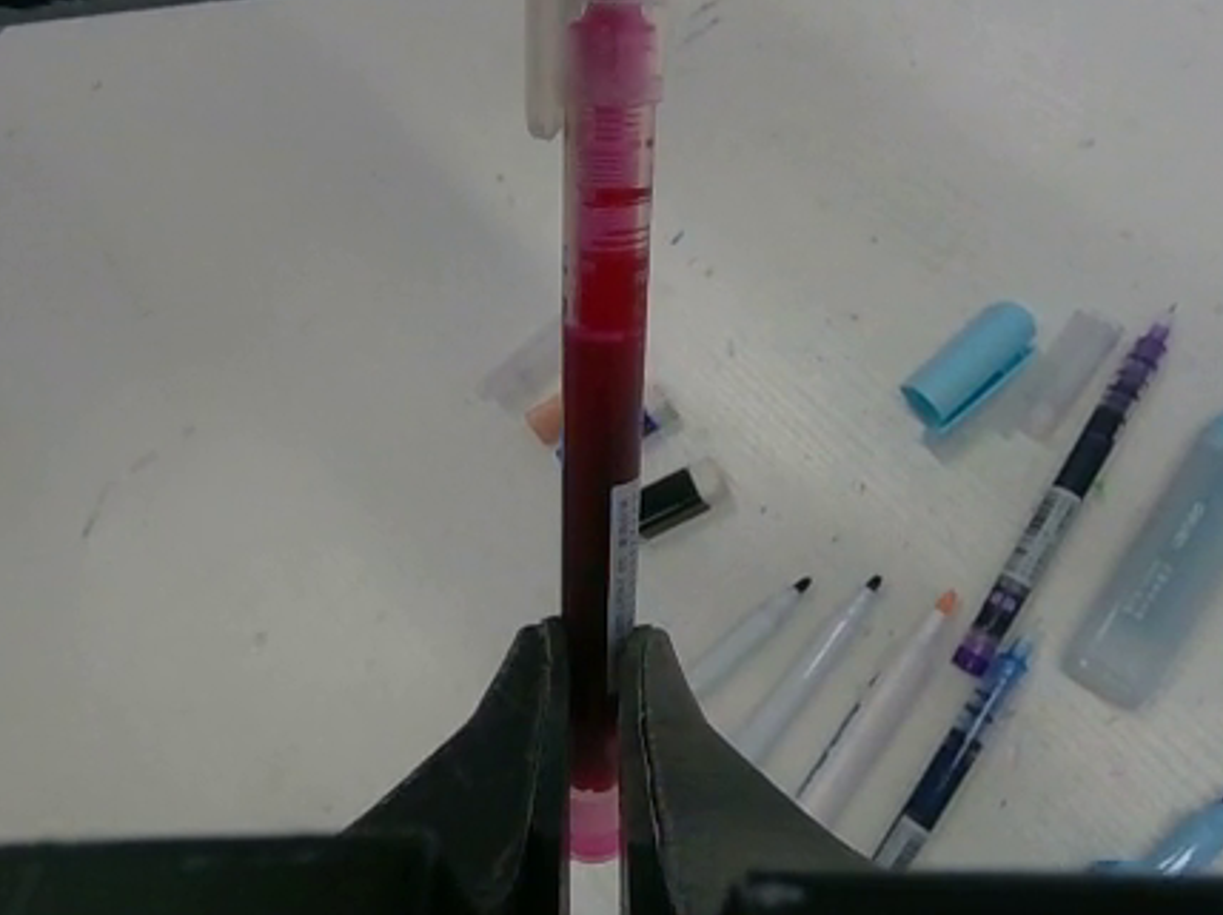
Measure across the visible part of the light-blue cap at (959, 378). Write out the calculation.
True size ~ 4.2 cm
Opposite edges: (920, 416), (1030, 313)
Apparent size = sqrt((1030 - 920)**2 + (416 - 313)**2) = 151 px
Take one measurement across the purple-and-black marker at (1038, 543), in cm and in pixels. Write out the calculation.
True size ~ 11.9 cm
Opposite edges: (966, 672), (1167, 314)
Apparent size = sqrt((1167 - 966)**2 + (672 - 314)**2) = 411 px
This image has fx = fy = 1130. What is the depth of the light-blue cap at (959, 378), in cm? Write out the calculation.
Distance = focal length * true size / apparent size = 1130 * 4.2 / 151 = 31.4 cm
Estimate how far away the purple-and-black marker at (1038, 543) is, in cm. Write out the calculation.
Distance = focal length * true size / apparent size = 1130 * 11.9 / 411 = 32.7 cm
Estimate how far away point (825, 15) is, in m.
0.39
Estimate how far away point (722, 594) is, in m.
0.34
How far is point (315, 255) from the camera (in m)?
0.43
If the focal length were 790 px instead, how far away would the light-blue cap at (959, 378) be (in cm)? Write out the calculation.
Distance = focal length * true size / apparent size = 790 * 4.2 / 151 = 22.0 cm
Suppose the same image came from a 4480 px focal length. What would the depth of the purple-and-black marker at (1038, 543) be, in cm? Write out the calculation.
Distance = focal length * true size / apparent size = 4480 * 11.9 / 411 = 129.7 cm
